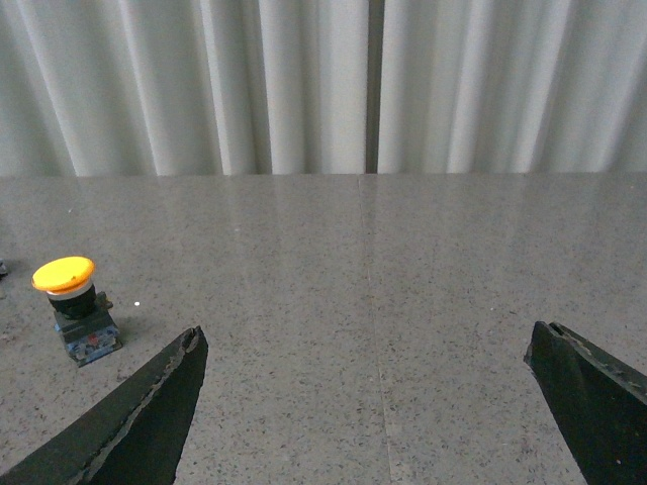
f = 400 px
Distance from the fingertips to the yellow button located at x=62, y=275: 260 mm.
